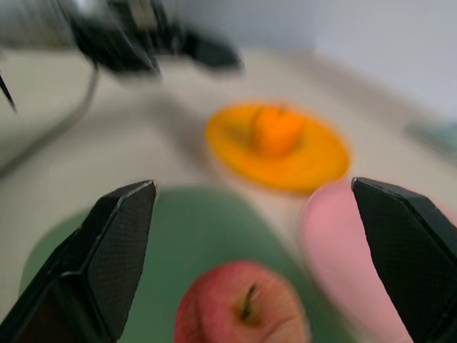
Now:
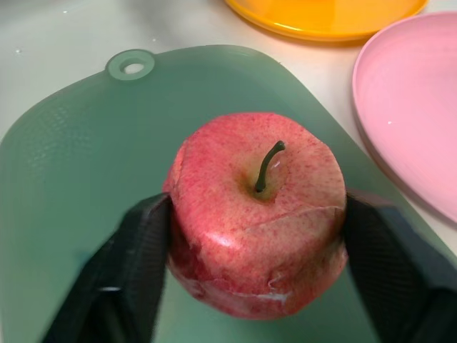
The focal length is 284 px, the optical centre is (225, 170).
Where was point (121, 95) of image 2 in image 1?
hidden
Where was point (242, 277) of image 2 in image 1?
out of view
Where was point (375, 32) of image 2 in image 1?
[315, 188]
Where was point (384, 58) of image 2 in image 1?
[322, 209]
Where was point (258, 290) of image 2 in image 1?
out of view
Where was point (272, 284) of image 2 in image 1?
out of view
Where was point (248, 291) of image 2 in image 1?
out of view
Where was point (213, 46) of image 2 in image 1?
[202, 186]
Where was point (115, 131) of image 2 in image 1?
hidden
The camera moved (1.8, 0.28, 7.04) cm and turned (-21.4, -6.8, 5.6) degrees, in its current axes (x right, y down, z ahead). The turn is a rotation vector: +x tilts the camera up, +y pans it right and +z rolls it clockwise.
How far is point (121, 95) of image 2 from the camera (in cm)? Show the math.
Same point in image 1: hidden, so can't triangulate
Estimated depth ≈ 19.5 cm
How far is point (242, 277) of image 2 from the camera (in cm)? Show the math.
Same point in image 1: out of view, so can't triangulate
Estimated depth ≈ 7.5 cm
